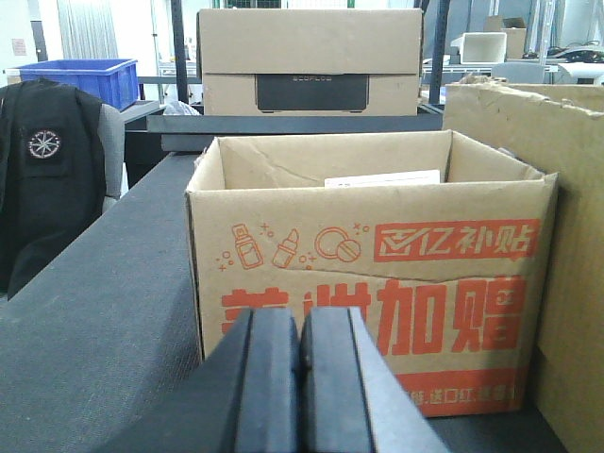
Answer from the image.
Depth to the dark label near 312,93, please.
The z-distance from the camera to the dark label near 312,93 is 40.1 inches.
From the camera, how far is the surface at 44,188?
Along the camera's viewing axis, the surface at 44,188 is 46.2 inches out.
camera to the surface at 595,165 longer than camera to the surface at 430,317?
no
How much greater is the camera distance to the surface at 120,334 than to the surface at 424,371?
The additional distance from the camera to the surface at 120,334, beyond the surface at 424,371, is 3.6 inches.
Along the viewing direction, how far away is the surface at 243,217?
The surface at 243,217 sits 10.6 inches from the camera.
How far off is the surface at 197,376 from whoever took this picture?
The surface at 197,376 is at a depth of 3.1 inches.
